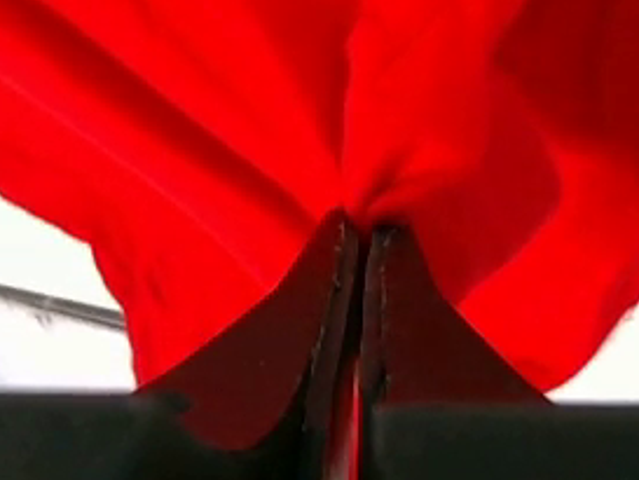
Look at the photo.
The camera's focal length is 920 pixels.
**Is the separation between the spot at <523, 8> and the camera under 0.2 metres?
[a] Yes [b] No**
[b] No

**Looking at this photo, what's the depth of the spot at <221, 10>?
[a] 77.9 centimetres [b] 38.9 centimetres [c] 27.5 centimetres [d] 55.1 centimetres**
[c] 27.5 centimetres

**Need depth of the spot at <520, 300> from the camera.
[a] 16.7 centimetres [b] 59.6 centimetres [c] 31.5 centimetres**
[c] 31.5 centimetres

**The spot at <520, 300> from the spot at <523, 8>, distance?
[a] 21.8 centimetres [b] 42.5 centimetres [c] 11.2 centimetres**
[c] 11.2 centimetres

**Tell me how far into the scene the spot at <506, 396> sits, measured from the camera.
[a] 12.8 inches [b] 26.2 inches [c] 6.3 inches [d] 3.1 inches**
[d] 3.1 inches

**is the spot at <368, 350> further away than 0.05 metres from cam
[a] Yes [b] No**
[a] Yes

